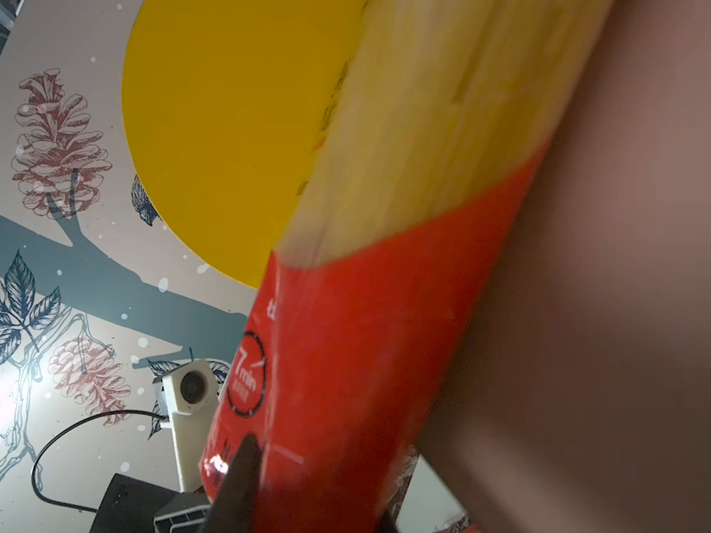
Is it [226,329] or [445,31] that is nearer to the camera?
[445,31]

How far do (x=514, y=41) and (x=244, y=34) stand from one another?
182mm

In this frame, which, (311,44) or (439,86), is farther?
(311,44)

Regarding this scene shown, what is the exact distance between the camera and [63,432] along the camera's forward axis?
655 mm

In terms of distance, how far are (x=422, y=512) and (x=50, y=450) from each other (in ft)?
2.124

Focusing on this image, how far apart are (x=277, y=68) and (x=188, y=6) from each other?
0.054 m

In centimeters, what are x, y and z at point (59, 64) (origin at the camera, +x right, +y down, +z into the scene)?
(-51.6, -33.0, 59.3)

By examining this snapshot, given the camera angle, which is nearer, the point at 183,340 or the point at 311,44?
the point at 311,44

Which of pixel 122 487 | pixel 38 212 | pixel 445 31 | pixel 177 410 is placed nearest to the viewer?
pixel 445 31

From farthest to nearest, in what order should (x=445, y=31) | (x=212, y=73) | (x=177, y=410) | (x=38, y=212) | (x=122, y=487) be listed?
(x=38, y=212)
(x=122, y=487)
(x=177, y=410)
(x=212, y=73)
(x=445, y=31)

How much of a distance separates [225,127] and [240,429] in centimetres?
15.1

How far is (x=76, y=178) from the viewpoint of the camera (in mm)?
622

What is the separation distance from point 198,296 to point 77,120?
36.3cm

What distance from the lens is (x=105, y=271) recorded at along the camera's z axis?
0.652 meters

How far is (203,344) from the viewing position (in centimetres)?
71.7

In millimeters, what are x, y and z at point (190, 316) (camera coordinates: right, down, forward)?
(-309, 85, 705)

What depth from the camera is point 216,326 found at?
2.366 ft

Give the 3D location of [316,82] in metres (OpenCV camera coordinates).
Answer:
(-0.022, -0.095, 0.207)

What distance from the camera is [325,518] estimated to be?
67 mm

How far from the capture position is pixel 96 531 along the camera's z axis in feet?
0.954

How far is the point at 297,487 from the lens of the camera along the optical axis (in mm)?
68

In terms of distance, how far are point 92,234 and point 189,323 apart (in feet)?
0.750

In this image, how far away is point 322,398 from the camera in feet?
0.221
